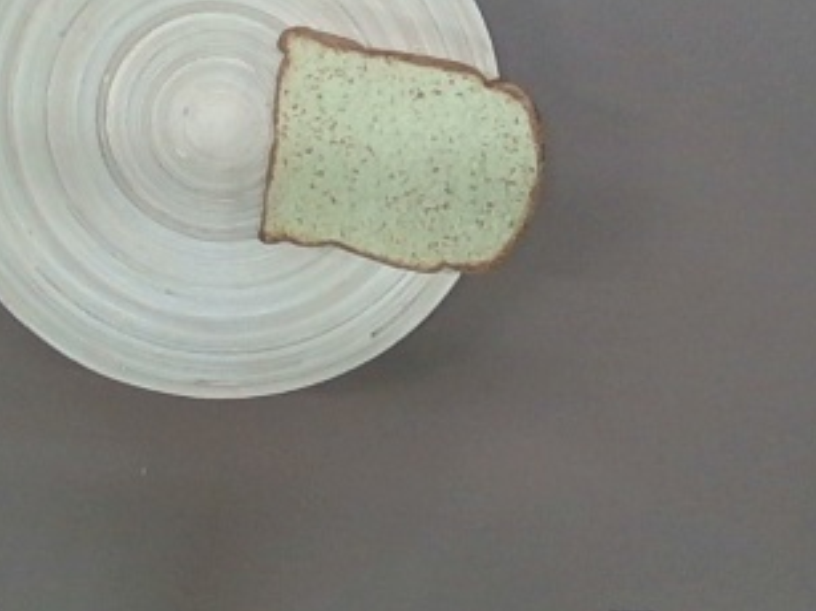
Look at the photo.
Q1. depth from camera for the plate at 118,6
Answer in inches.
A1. 21.1 inches.

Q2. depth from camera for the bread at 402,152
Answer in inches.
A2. 20.8 inches.

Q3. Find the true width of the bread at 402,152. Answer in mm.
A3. 140 millimetres.

